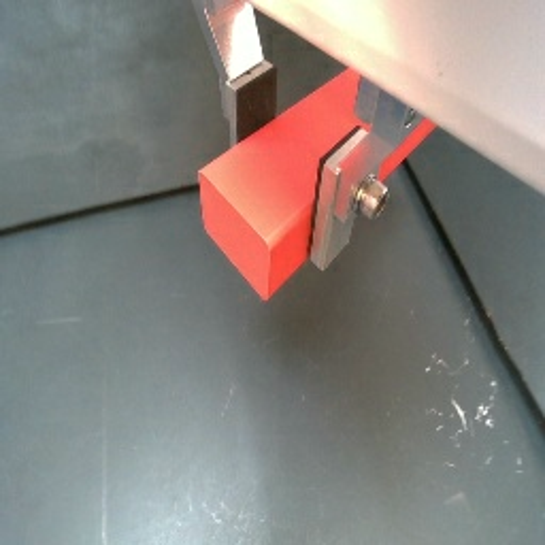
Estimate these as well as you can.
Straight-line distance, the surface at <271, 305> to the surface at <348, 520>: 107 millimeters.
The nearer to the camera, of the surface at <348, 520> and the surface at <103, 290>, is the surface at <348, 520>.
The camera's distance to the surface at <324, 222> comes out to 118 millimeters.
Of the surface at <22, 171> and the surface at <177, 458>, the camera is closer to the surface at <177, 458>.
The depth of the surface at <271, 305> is 231 millimeters.
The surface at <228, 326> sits 224 millimeters from the camera.
